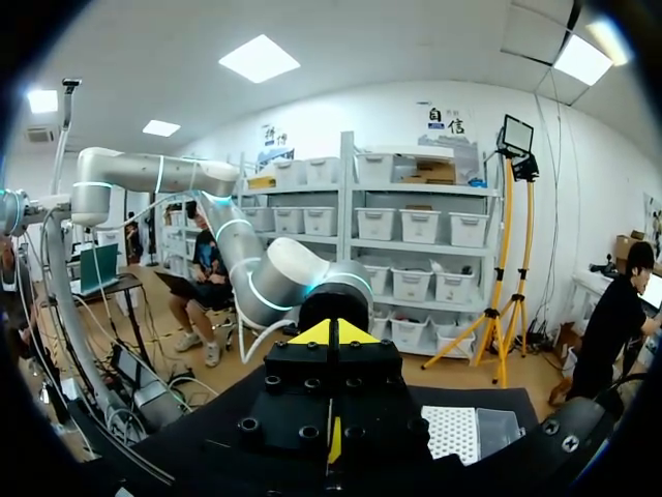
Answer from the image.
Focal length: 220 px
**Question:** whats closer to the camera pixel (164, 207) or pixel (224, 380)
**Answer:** pixel (224, 380)

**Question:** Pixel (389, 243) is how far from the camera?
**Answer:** 151 centimetres

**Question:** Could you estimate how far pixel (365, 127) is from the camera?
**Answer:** 200 centimetres

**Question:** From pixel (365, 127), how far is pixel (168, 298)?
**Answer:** 331 centimetres

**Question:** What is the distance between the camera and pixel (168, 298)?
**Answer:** 232 centimetres

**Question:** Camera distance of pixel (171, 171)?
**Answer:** 42 centimetres

